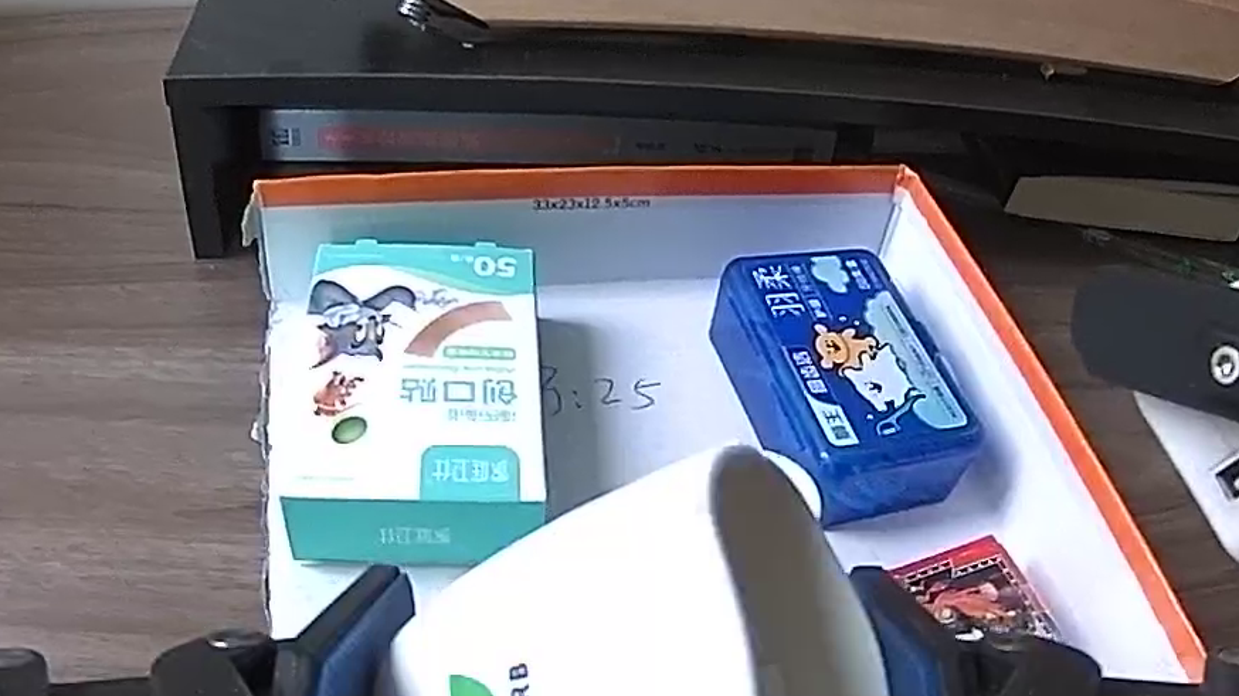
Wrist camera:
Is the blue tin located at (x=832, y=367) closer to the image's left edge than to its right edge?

no

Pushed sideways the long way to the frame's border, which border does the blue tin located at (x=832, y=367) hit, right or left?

left

